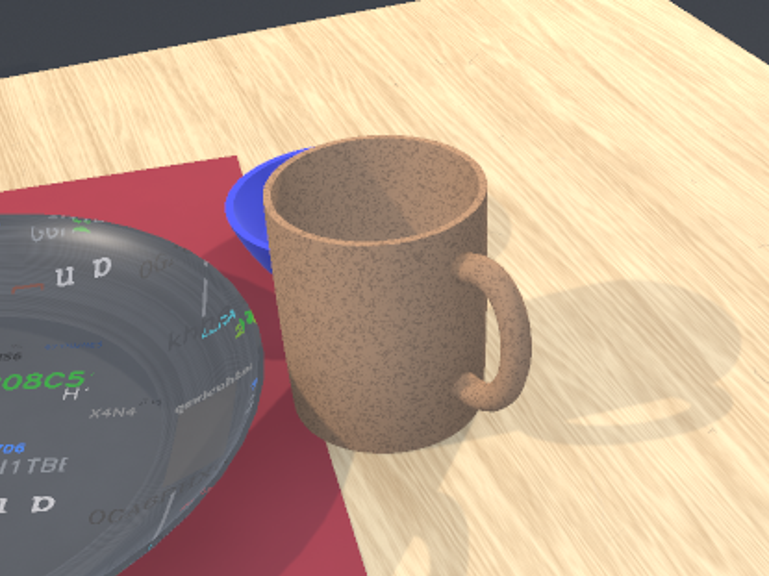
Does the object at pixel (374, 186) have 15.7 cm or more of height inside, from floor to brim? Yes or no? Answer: no
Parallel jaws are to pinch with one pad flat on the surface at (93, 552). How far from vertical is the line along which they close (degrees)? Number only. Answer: 27
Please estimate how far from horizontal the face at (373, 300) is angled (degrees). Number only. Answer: 90
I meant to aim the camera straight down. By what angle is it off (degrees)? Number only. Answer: 56
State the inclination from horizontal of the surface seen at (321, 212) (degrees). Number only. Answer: 89
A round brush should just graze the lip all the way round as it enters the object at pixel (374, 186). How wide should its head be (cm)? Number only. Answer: 6.9
